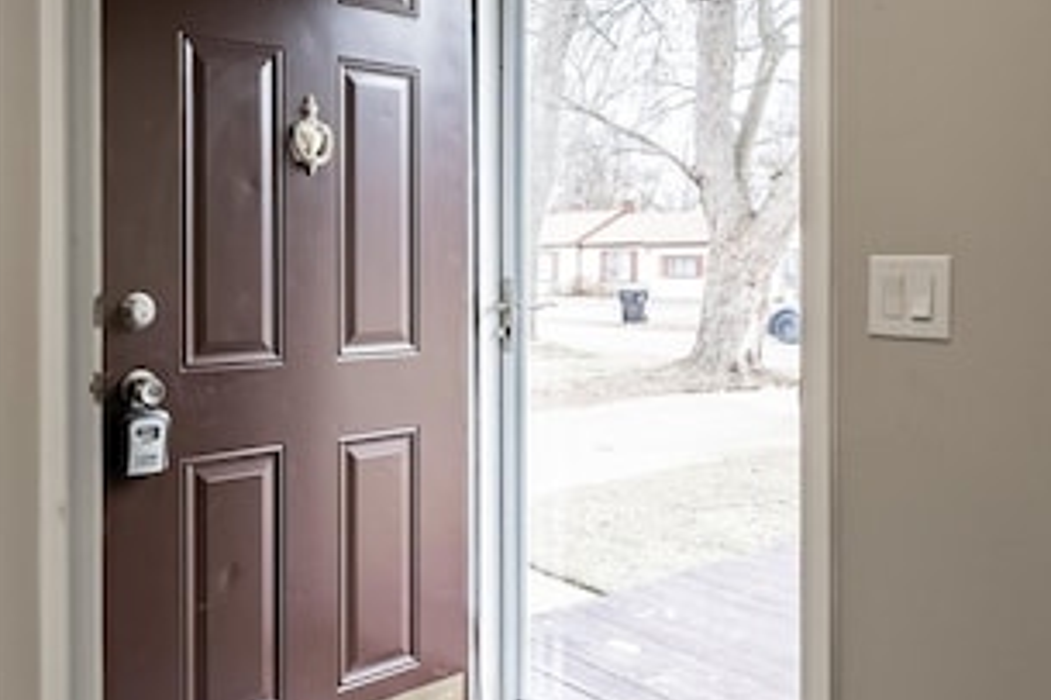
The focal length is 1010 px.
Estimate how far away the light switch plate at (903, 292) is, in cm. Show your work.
Opposite edges: (908, 254), (908, 340)
Real size ≈ 13.1 cm
Apparent size = 340 - 254 = 86 px
Distance = focal length × real size / apparent size = 1010 × 13.1 / 86 = 153.8 cm
